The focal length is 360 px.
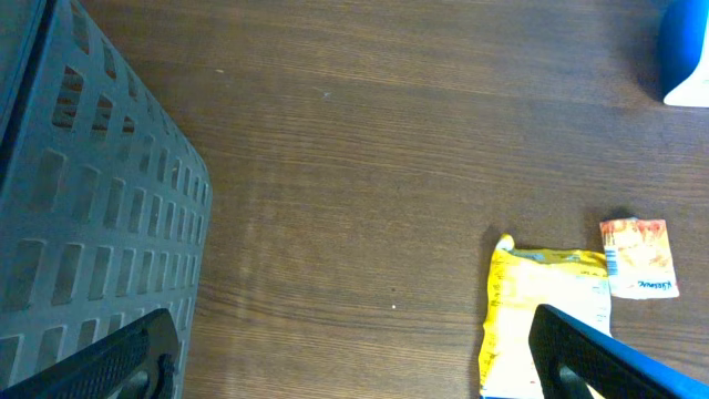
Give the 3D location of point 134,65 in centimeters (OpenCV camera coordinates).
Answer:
(-25.9, -15.8, 41.8)

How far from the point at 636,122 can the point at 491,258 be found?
234 mm

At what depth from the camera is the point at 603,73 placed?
41.5cm

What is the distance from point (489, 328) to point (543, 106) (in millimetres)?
253

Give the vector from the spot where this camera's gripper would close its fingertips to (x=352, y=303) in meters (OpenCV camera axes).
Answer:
(-0.001, 0.069, 0.267)

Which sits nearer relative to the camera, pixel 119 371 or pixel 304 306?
pixel 119 371

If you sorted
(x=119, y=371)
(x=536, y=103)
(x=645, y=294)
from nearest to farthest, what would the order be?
(x=119, y=371) → (x=645, y=294) → (x=536, y=103)

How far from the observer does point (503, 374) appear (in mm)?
333

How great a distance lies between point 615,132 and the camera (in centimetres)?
40.0

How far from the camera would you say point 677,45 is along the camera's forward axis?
1.277 ft

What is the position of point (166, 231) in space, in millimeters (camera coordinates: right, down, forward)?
(-147, 24, 279)

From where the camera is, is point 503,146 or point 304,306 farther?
point 503,146

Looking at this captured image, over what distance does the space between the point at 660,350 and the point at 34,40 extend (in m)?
0.521

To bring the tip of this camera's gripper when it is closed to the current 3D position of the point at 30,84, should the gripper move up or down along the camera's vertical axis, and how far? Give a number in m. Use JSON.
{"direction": "up", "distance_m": 0.078}

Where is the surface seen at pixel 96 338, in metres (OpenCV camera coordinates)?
(-0.141, 0.075, 0.194)

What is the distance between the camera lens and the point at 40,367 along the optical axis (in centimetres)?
15.5

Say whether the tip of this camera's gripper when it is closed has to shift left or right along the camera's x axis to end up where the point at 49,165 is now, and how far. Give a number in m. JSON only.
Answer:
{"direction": "left", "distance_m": 0.130}

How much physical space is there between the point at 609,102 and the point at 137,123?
470mm

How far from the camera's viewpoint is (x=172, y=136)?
10.84 inches

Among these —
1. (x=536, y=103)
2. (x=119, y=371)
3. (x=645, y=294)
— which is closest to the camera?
(x=119, y=371)

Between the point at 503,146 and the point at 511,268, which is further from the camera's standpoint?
the point at 503,146

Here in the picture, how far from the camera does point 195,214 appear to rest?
34.1 cm

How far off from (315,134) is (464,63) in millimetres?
194

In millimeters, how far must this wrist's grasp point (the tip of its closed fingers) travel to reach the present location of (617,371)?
58

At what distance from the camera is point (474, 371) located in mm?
348

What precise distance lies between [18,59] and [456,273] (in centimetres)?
35.2

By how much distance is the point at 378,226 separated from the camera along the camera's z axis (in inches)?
14.89
